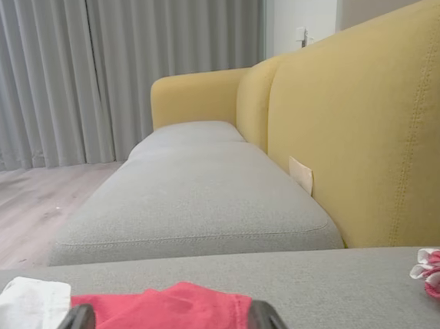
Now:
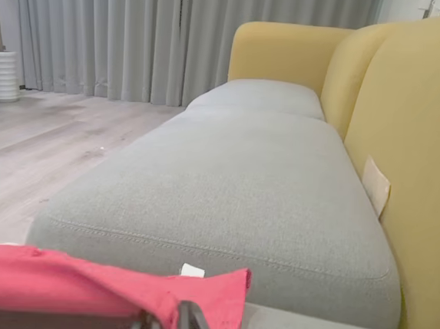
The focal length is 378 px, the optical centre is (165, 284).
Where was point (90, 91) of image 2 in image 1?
[28, 164]
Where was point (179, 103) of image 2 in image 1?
[113, 159]
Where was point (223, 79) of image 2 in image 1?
[149, 130]
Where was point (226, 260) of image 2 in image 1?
[211, 241]
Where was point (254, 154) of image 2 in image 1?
[204, 171]
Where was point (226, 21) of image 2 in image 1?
[140, 83]
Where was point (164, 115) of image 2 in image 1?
[105, 170]
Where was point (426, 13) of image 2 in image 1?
[303, 43]
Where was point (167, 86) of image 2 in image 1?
[99, 146]
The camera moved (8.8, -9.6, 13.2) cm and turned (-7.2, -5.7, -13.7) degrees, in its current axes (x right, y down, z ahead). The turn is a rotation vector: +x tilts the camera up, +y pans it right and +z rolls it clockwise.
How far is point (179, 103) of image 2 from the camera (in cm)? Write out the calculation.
Same point in image 1: (113, 159)
Lens distortion: small
Without the rotation = (113, 159) rotated by (7.2, 5.7, 13.7) degrees = (187, 100)
Disparity in x = 187 - 179 = 8 px, too small to triangulate
Depth: about 346.3 cm
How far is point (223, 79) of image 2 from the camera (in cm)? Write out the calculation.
Same point in image 1: (149, 130)
Lens distortion: small
Without the rotation = (149, 130) rotated by (7.2, 5.7, 13.7) degrees = (232, 76)
Disparity in x = 232 - 223 = 9 px, too small to triangulate
Depth: about 327.0 cm
